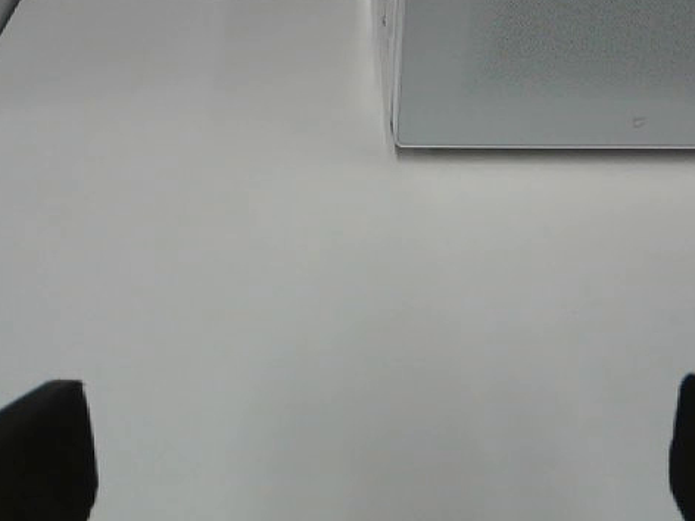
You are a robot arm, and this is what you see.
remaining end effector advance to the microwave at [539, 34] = 0.364 m
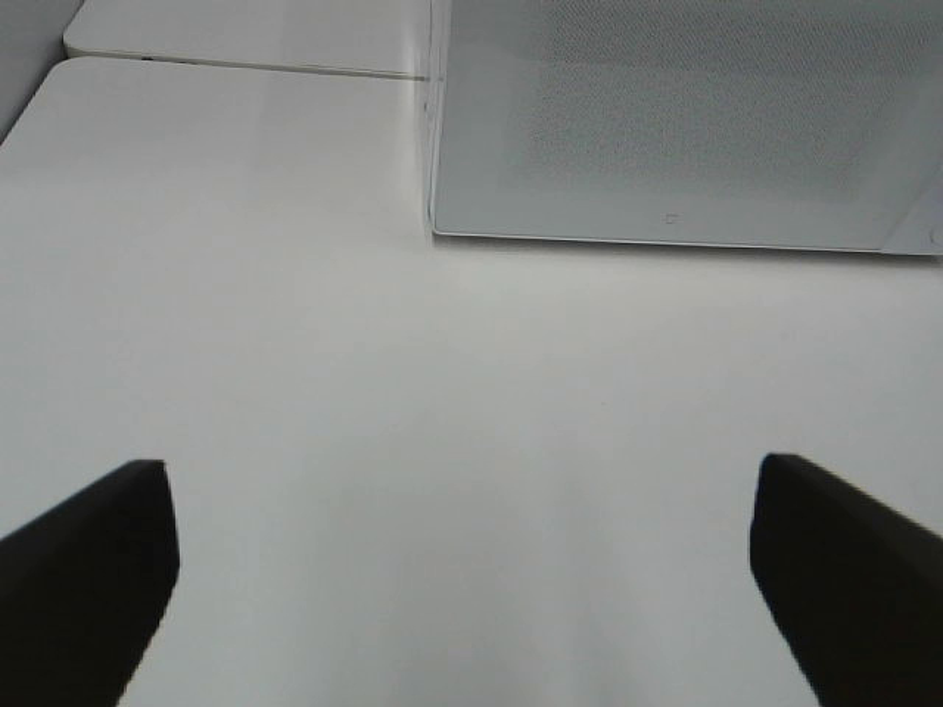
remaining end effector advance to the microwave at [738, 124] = 0.352 m
